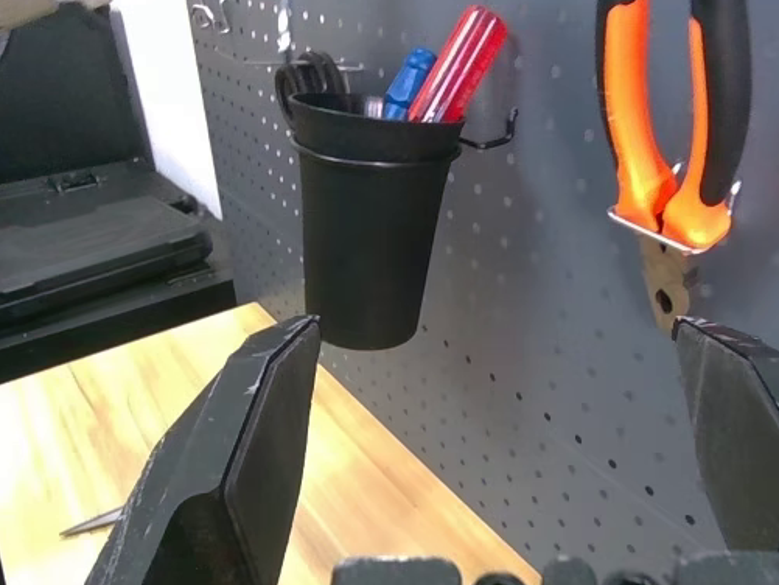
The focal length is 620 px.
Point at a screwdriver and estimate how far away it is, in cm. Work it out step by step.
Position in the image: (476, 39)
Endpoints: (439, 58), (480, 81)
Size in pixels = √((480 − 439)² + (81 − 58)²) = 47 px
True size ≈ 2.3 cm
Depth = focal length × true size ÷ size in pixels = 620 × 2.3 ÷ 47 = 30.3 cm
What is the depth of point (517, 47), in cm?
30.6
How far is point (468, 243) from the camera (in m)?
0.384
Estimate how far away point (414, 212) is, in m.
0.293
